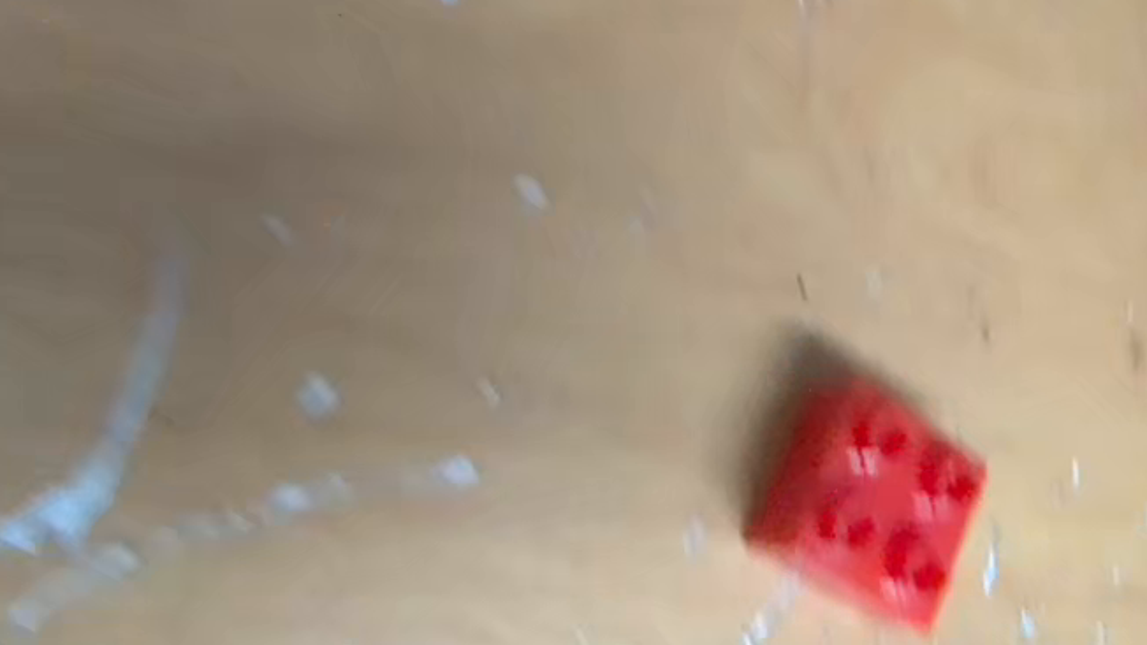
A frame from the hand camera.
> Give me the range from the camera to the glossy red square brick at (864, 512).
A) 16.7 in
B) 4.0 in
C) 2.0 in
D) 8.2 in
D) 8.2 in
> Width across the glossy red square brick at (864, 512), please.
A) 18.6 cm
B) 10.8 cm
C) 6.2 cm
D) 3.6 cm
D) 3.6 cm
